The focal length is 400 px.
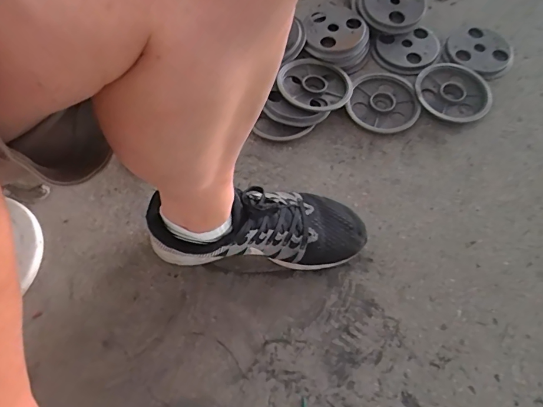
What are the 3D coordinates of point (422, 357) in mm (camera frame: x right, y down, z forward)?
(191, 195, 506)

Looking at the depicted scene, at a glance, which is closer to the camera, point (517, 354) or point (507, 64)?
point (517, 354)

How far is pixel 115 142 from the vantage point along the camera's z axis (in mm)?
271

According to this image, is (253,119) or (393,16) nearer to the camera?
(253,119)

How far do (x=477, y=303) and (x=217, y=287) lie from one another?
34.7 cm

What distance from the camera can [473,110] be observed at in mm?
662

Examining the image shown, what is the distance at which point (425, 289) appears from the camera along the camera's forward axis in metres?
0.542

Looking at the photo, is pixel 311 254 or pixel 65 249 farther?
pixel 65 249

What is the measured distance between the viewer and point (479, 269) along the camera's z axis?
55.4cm

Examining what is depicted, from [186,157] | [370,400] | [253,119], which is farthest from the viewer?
[370,400]

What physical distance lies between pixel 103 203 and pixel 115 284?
13.5 centimetres

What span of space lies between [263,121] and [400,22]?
1.059ft

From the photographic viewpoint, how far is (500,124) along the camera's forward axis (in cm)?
65.6

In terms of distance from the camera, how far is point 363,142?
649 millimetres

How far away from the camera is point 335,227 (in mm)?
527

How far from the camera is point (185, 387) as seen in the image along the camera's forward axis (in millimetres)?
498

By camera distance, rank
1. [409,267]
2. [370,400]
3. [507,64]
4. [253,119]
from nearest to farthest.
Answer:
[253,119] < [370,400] < [409,267] < [507,64]

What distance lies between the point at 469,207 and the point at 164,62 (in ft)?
1.764

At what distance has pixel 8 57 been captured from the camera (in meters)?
0.171

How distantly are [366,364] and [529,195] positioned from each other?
13.80 inches

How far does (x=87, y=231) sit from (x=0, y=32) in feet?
1.551

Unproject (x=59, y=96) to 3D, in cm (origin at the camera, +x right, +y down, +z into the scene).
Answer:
(-10.6, -5.3, 20.0)

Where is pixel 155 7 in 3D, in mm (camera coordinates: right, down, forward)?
(-47, -79, 161)
